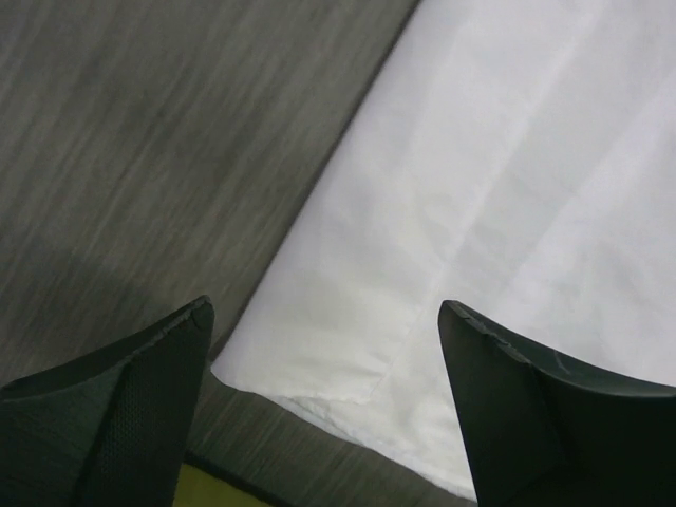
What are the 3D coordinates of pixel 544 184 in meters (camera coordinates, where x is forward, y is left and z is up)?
(0.230, -0.115, 0.040)

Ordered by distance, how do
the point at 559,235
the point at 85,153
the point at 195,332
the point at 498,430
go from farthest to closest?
the point at 559,235
the point at 85,153
the point at 195,332
the point at 498,430

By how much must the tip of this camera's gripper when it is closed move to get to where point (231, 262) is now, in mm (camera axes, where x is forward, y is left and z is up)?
(80, 56, 15)

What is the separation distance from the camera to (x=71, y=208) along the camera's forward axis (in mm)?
216

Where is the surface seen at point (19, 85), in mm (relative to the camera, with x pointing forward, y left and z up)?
(200, 156, 83)

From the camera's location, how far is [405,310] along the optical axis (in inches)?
9.54

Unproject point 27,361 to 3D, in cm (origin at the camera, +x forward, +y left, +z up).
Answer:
(23.5, 17.8, -6.1)

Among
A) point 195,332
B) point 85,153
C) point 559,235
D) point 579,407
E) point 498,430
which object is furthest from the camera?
point 559,235

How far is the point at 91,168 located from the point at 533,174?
23.6 centimetres

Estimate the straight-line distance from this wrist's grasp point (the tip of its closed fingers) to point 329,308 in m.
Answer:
0.09

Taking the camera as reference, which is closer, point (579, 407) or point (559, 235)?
point (579, 407)

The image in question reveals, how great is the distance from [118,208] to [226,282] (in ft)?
0.22

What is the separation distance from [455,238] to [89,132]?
0.659 feet

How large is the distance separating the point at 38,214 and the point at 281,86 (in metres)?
0.14

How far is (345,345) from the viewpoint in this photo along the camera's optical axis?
24.5 cm

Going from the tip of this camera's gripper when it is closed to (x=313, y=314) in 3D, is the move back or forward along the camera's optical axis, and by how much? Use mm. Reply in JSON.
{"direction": "forward", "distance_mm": 90}

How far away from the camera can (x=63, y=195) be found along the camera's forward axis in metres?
0.21

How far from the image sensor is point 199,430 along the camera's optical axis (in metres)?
0.25

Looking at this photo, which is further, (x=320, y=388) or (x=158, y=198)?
(x=320, y=388)

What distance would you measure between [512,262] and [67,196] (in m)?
0.25

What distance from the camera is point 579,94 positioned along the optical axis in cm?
21.9

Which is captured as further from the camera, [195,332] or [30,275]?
[30,275]

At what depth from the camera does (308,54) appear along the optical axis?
0.21m

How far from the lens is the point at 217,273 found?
231 millimetres

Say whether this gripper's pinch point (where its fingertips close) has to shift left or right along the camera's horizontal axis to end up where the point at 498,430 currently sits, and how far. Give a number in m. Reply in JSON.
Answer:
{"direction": "right", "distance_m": 0.043}

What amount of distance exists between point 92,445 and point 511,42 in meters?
0.24

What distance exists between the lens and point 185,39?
200 mm
